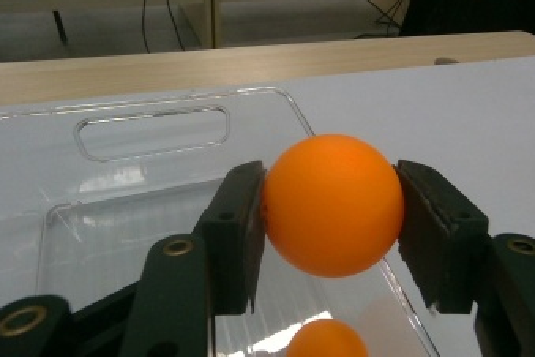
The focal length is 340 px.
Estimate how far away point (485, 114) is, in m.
0.371
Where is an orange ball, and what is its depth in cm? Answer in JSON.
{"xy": [330, 206], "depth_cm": 7.3}
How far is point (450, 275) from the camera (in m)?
0.070
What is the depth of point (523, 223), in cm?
27.6
